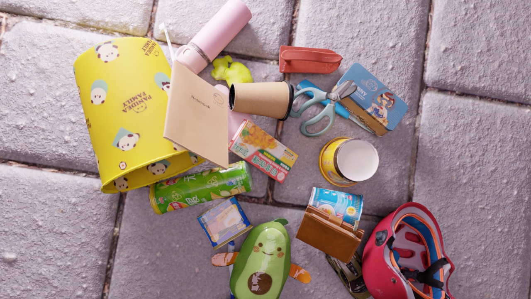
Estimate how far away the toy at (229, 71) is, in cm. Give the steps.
Edges: (215, 58), (252, 82)
True size ≈ 10.2 cm
Size in pixels = √((252 - 215)² + (82 - 58)²) = 44 px
Focal length ≈ 380 px
Depth = focal length · true size / size in pixels = 380 · 10.2 / 44 = 88.1 cm
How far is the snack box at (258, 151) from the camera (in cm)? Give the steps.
Edges: (235, 133), (290, 169)
True size ≈ 14.8 cm
Size in pixels = √((290 - 235)² + (169 - 133)²) = 66 px
Depth = focal length · true size / size in pixels = 380 · 14.8 / 66 = 85.2 cm
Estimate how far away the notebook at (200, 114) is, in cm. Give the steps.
Edges: (175, 61), (226, 168)
True size ≈ 23.4 cm
Size in pixels = √((226 - 175)² + (168 - 61)²) = 119 px
Depth = focal length · true size / size in pixels = 380 · 23.4 / 119 = 74.7 cm
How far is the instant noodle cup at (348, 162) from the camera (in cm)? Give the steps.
Edges: (318, 161), (379, 161)
True size ≈ 13.7 cm
Size in pixels = 379 - 318 = 61 px
Depth = focal length · true size / size in pixels = 380 · 13.7 / 61 = 85.3 cm
